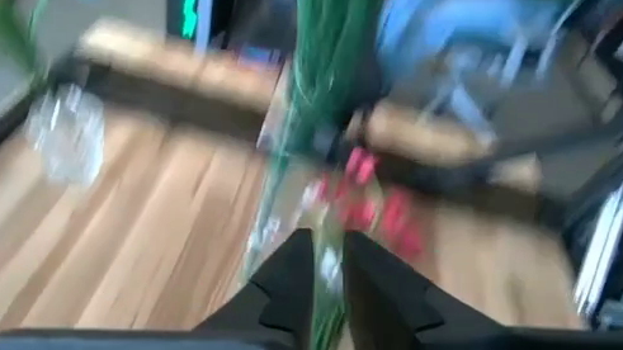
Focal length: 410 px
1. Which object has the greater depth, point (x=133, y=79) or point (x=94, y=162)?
Point (x=133, y=79).
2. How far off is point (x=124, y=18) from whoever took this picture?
About 2.184 metres.
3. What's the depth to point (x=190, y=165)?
About 0.513 metres.
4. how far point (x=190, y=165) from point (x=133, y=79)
About 0.173 metres.
